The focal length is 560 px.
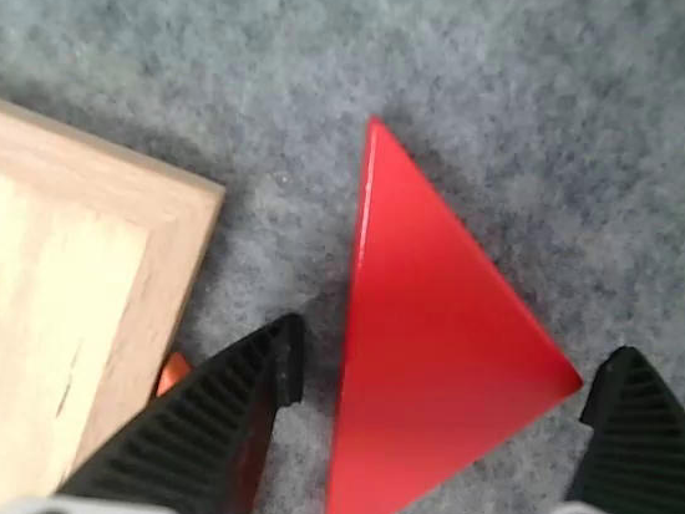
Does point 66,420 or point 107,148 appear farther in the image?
point 66,420

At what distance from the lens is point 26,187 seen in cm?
10.4

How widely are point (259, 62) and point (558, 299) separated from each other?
0.257 ft

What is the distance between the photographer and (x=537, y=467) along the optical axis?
13.7 centimetres

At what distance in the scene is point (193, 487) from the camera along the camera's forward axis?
0.264 ft

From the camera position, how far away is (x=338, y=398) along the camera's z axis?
0.118m

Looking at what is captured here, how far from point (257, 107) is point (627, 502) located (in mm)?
87

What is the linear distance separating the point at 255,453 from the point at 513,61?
86mm

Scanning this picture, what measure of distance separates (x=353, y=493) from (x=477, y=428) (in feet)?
0.099

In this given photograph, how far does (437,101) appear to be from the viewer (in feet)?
0.355

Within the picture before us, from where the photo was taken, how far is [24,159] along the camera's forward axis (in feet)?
0.314

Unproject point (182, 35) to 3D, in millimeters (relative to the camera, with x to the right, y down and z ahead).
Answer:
(-29, -40, 101)

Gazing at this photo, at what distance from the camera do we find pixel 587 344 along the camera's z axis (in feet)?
0.417

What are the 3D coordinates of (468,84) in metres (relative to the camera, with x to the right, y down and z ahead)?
(0.024, -0.033, 0.108)

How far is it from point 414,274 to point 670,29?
0.218ft

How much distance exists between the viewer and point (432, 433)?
4.62 inches

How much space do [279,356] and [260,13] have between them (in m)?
0.064

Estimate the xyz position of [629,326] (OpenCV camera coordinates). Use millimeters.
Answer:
(62, 15, 126)

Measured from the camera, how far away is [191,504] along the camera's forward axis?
0.256ft
